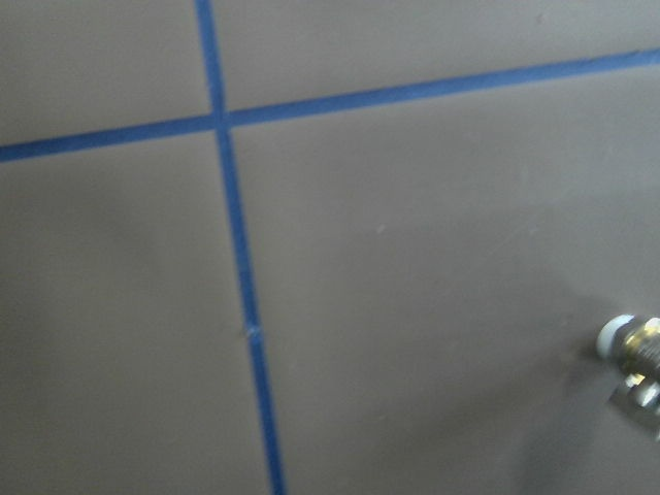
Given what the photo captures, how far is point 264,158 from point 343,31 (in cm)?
9.2

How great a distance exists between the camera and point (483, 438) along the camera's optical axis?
0.322 m

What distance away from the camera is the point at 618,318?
1.043ft

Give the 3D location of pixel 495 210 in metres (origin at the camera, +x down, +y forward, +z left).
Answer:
(-0.025, 0.309, -0.106)

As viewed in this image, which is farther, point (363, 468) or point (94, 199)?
point (363, 468)

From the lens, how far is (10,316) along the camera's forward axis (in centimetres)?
30.2

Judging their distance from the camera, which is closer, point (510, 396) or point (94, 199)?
point (94, 199)

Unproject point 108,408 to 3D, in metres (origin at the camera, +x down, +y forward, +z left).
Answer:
(0.103, 0.310, 0.143)

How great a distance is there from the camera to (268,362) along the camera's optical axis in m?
0.312

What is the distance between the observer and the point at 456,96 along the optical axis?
0.988 ft

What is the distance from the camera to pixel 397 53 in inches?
11.70

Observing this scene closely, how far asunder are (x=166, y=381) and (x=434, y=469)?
18.7cm

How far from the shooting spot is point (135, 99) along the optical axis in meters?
0.293

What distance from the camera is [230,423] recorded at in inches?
12.36

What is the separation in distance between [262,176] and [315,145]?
3.8cm

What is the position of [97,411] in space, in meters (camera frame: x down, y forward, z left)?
(0.105, 0.309, 0.151)

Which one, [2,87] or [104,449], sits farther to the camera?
[104,449]

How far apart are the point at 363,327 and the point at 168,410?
0.138 meters

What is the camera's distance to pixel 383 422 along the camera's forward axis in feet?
1.045

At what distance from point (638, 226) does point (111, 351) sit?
1.152 feet

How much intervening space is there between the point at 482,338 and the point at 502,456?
83 millimetres
